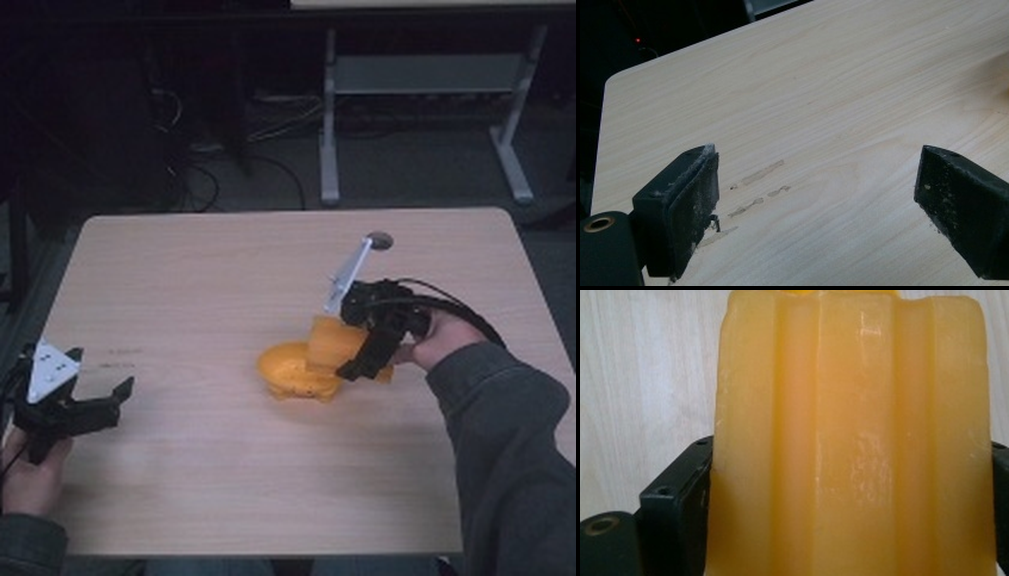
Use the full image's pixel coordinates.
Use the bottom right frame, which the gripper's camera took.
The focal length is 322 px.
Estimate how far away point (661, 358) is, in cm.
20.8
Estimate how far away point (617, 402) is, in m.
0.20
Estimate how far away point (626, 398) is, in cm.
20.4
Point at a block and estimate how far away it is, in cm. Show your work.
Pixel: (853, 451)
Edge pixels: (714, 428), (988, 428)
Apparent span = 988 - 714 = 274 px
Physical span: about 6.6 cm
Depth = focal length * physical span / apparent span = 322 * 6.6 / 274 = 7.8 cm
